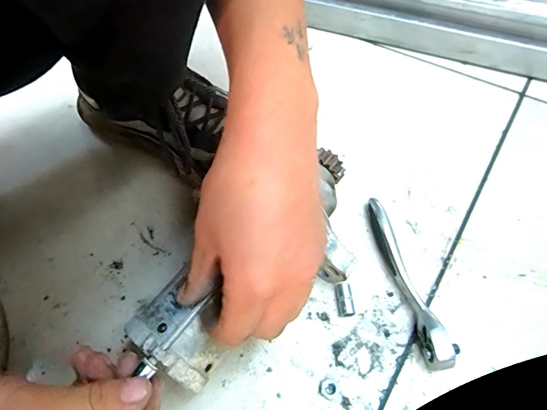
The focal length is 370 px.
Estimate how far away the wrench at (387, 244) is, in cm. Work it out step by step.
Edge pixels: (367, 201), (451, 368)
True span parallel to the image plane ≈ 15.5 cm
Span in pixels = sqrt((451 - 367)^2 + (368 - 201)^2) = 187 px
Depth = focal length * true span / span in pixels = 370 * 15.5 / 187 = 30.7 cm
